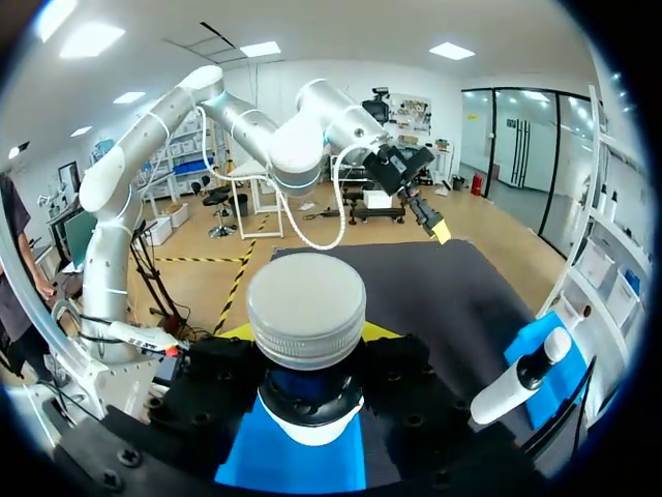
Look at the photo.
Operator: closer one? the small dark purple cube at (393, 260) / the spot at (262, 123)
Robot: I can't answer that: there isn't a small dark purple cube in the photo.
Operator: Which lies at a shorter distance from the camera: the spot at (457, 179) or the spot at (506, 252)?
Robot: It's the spot at (506, 252).
